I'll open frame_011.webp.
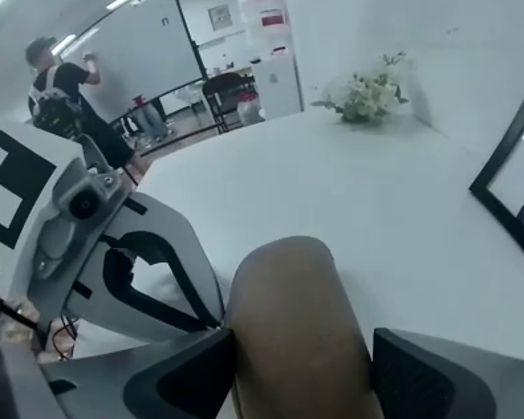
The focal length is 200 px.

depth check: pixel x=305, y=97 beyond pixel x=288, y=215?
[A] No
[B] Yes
[B] Yes
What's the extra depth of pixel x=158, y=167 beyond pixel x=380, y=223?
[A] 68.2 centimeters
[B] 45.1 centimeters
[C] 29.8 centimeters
[C] 29.8 centimeters
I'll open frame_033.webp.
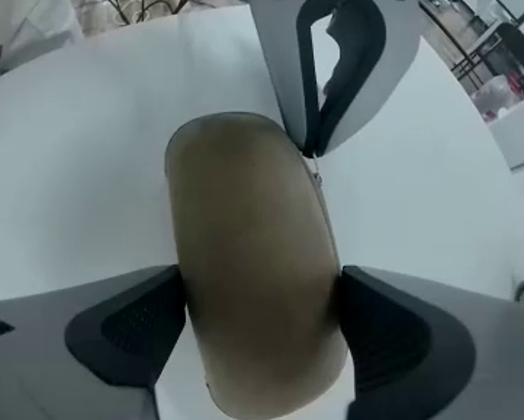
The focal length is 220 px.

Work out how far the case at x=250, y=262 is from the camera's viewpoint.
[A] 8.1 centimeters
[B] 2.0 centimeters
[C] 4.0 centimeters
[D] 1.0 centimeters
[A] 8.1 centimeters
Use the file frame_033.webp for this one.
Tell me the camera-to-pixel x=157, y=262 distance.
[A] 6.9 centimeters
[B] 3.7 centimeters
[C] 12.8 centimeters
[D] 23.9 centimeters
[C] 12.8 centimeters
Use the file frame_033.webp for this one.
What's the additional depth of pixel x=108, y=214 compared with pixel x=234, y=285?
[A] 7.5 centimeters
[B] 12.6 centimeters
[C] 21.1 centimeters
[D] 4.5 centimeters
[D] 4.5 centimeters
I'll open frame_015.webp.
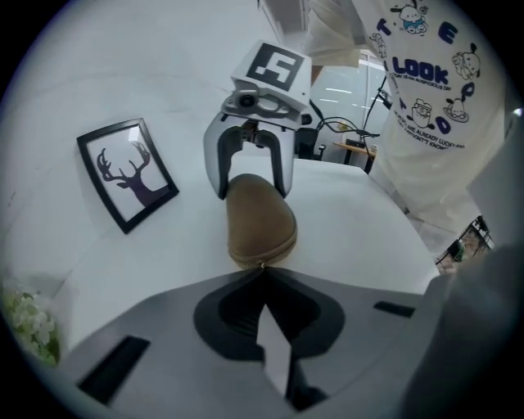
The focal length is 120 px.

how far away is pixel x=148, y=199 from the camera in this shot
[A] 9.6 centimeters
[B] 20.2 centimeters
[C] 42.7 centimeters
[B] 20.2 centimeters
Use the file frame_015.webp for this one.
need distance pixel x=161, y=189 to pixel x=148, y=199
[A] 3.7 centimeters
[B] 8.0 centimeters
[A] 3.7 centimeters
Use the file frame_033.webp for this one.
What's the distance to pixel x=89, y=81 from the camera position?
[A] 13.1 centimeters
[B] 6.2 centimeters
[A] 13.1 centimeters
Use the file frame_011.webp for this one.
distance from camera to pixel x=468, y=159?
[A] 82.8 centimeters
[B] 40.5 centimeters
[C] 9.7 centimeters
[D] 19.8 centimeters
[D] 19.8 centimeters
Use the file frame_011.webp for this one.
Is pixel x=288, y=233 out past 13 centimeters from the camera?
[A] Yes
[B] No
[A] Yes
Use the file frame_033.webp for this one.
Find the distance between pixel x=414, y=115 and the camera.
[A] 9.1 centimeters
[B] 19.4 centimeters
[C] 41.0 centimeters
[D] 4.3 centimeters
[B] 19.4 centimeters
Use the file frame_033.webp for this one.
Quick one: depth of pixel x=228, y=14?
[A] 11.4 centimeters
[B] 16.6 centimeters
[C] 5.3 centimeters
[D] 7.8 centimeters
[B] 16.6 centimeters
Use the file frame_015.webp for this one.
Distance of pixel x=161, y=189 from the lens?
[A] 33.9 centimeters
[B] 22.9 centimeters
[B] 22.9 centimeters
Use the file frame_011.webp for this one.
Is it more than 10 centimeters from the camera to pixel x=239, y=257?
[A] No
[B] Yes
[B] Yes
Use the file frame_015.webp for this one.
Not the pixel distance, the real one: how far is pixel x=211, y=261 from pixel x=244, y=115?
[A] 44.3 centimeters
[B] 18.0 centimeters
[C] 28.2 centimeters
[B] 18.0 centimeters
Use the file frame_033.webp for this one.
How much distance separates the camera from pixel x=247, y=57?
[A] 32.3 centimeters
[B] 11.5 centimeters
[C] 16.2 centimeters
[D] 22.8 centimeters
[C] 16.2 centimeters
